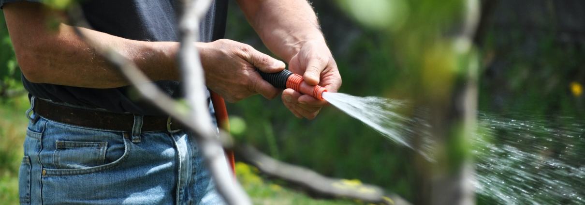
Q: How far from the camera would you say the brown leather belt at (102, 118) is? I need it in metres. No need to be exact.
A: around 1.4 m
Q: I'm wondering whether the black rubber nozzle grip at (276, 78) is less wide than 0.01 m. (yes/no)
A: no
